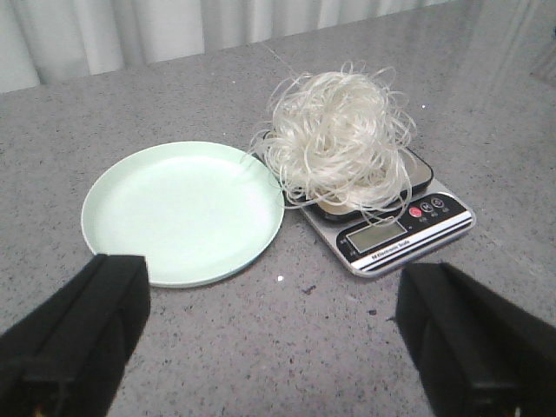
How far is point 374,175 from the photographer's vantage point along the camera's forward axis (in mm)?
399

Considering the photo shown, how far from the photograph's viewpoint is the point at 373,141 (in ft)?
1.227

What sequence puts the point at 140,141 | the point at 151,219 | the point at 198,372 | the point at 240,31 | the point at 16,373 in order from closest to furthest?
the point at 16,373, the point at 198,372, the point at 151,219, the point at 140,141, the point at 240,31

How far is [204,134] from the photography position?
1.684ft

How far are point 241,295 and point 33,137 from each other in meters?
0.321

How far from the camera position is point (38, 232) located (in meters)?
0.392

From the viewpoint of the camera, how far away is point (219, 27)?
2.229 ft

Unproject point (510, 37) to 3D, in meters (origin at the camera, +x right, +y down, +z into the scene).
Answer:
(0.414, -0.271, 0.769)

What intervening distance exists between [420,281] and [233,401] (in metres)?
0.243

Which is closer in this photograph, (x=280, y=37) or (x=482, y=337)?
(x=482, y=337)

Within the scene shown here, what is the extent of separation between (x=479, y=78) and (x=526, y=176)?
0.227 meters

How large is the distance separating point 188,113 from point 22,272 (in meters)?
0.268

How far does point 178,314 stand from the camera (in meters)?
0.338

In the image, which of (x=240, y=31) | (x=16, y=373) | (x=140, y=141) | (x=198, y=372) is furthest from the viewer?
(x=240, y=31)

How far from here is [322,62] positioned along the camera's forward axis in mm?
667

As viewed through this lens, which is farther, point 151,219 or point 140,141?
point 140,141

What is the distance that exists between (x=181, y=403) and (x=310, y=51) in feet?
1.825

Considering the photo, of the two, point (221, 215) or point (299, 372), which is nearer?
point (299, 372)

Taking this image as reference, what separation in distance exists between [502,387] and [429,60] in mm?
693

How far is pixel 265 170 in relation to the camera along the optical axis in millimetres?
438

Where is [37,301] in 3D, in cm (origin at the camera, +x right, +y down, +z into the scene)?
(-19.1, 8.9, 34.1)

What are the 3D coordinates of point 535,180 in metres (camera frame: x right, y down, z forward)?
(0.290, -0.010, 0.485)

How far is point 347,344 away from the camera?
1.077 feet
